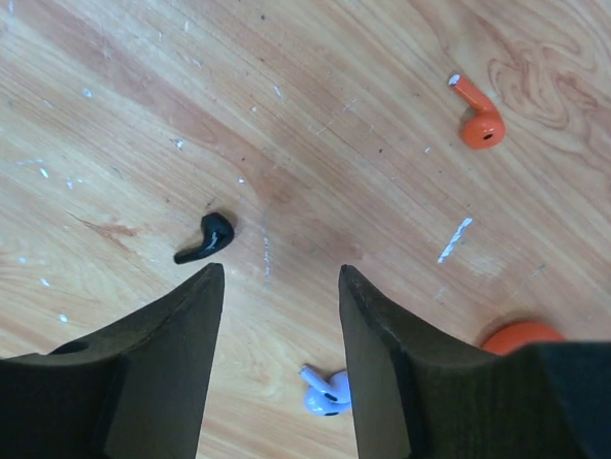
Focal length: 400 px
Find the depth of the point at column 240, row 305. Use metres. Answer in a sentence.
The camera sees the point at column 240, row 305 at a depth of 0.200 metres.
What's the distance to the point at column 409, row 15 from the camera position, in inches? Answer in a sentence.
From the lens, the point at column 409, row 15 is about 6.0 inches away.
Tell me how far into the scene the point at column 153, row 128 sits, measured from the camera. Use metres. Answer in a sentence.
The camera sees the point at column 153, row 128 at a depth of 0.161 metres.
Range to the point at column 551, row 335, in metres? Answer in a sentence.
The estimated depth of the point at column 551, row 335 from the camera is 0.206 metres.
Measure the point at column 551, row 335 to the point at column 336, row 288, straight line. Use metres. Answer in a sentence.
The Euclidean distance from the point at column 551, row 335 to the point at column 336, row 288 measures 0.113 metres.
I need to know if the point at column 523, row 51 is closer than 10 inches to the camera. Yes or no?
yes
